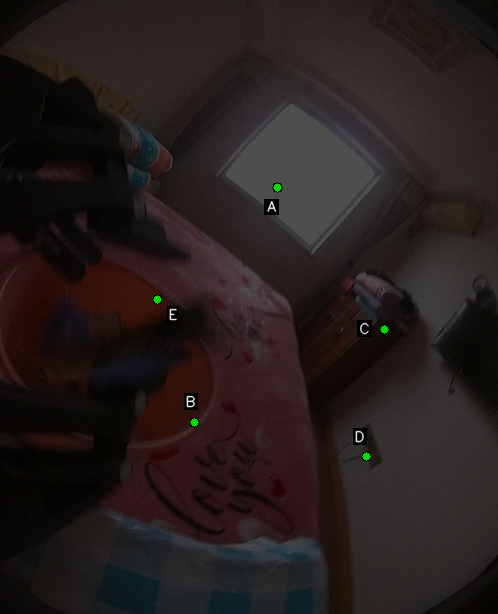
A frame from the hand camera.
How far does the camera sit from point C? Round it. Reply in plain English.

The estimated depth of point C from the camera is 1.5 m.

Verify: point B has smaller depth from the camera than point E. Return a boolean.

True

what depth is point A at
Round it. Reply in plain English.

As far as I can tell, point A is 2.3 m from the camera.

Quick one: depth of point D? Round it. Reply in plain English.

Measured from the camera, point D is 1.1 m away.

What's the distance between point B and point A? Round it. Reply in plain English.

The distance of point B from point A is about 2.6 m.

